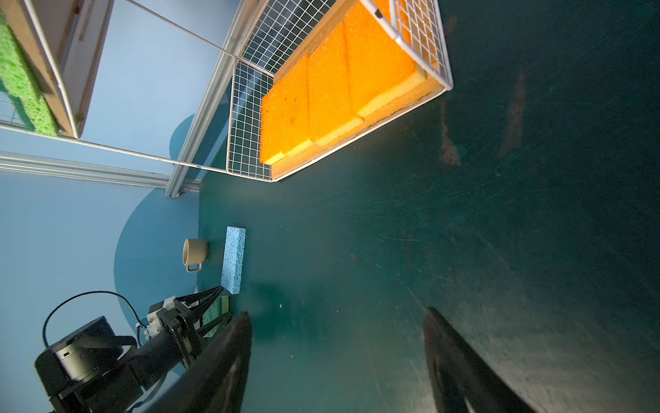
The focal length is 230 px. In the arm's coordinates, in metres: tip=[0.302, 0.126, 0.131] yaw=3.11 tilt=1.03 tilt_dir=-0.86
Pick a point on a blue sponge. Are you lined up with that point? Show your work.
Blue sponge: pixel (234, 241)
Going straight down, the gripper lands at: (453, 294)
Gap right in the image ≈ -0.421 m
Gap up in the image ≈ 0.044 m
Image right, in the arm's axes = (cos(yaw), sin(yaw)) = (cos(3.11), sin(3.11)) = (-1.000, 0.032)
Image up, in the arm's axes = (-sin(yaw), cos(yaw)) = (-0.032, -1.000)
Move = gap right × image right + gap up × image up = -0.421 × (-1.000, 0.032) + 0.044 × (-0.032, -1.000) = (0.420, -0.057) m
Target = tip + move = (0.302, 0.126) + (0.420, -0.057) = (0.722, 0.069) m
Distance to move = √(0.420² + (-0.057)²) = 0.424 m
Lined up (within 0.02 m)? 0.424 ≥ 0.02, so no
